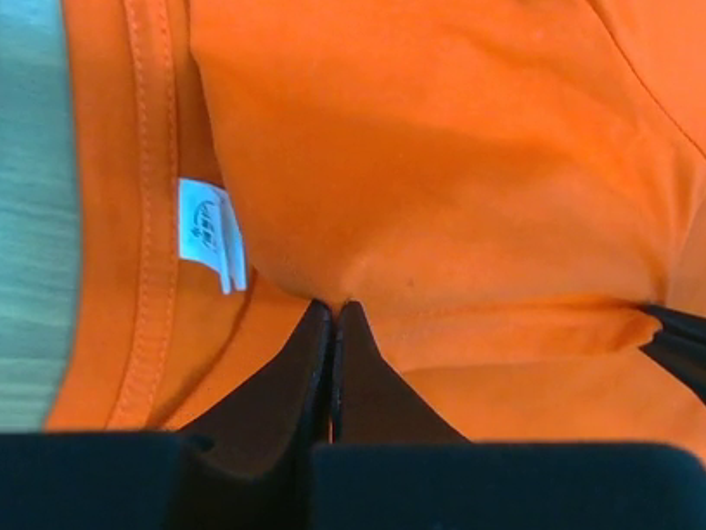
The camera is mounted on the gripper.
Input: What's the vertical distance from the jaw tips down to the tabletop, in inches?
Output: around 2.9 in
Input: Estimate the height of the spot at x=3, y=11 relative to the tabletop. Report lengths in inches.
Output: around 0.0 in
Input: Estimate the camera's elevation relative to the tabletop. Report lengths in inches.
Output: around 8.1 in
